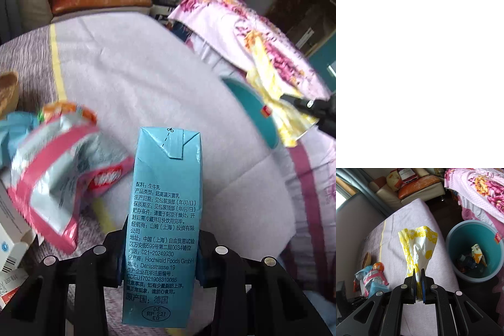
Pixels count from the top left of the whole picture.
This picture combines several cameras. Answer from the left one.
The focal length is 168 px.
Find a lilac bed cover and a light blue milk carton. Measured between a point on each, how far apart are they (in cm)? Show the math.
Lilac bed cover: at (142, 82), depth ~ 19.3 cm
Light blue milk carton: at (165, 207), depth ~ 8.6 cm
Offset in the image plane ~ 14.2 cm
Depth offset = 19.3 - 8.6 = 10.7 cm
Straight-line distance = sqrt(offset in the image plane**2 + depth offset**2) = sqrt(14.2**2 + 10.7**2) = 17.8 cm
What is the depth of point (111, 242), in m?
0.09
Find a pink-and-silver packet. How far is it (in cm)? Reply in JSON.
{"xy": [54, 175], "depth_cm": 8.6}
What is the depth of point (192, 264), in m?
0.08
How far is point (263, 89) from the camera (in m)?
0.15
